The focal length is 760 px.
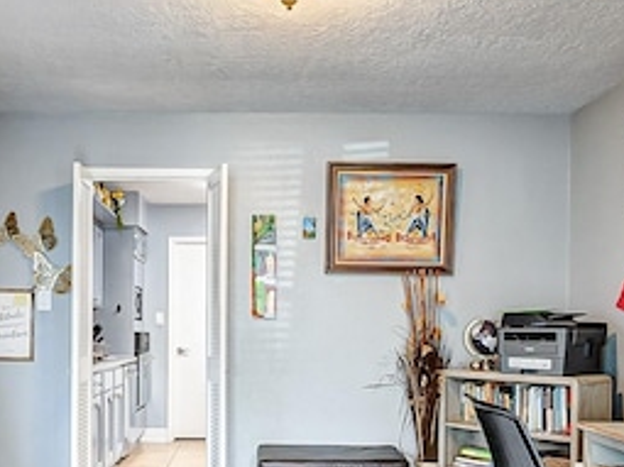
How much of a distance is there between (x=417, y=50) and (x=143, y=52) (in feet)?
3.94

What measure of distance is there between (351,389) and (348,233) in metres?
0.91

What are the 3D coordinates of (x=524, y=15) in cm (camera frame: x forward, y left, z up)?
(301, -83, 83)

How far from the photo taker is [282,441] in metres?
4.30

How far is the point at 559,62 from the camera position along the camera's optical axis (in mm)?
3532

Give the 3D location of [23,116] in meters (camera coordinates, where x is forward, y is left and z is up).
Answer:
(4.57, 1.63, 0.64)

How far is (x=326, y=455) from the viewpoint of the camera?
3.97 metres

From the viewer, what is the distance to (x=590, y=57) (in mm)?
3455

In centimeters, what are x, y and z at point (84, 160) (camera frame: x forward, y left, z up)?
(456, 130, 40)

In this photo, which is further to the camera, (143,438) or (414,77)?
(143,438)

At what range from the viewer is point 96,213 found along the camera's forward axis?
549 centimetres

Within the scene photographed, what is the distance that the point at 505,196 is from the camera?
14.5 feet

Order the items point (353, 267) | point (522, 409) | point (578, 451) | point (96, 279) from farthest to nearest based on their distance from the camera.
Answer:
point (96, 279) → point (353, 267) → point (522, 409) → point (578, 451)

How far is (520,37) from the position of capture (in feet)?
10.7

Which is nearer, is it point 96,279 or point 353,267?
point 353,267

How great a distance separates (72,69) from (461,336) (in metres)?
2.48

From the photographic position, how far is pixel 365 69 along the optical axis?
370cm

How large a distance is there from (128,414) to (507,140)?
12.7 feet

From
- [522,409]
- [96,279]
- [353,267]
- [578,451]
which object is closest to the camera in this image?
[578,451]

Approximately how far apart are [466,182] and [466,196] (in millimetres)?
85

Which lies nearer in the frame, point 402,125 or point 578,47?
point 578,47

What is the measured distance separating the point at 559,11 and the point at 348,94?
137 centimetres

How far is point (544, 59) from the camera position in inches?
138
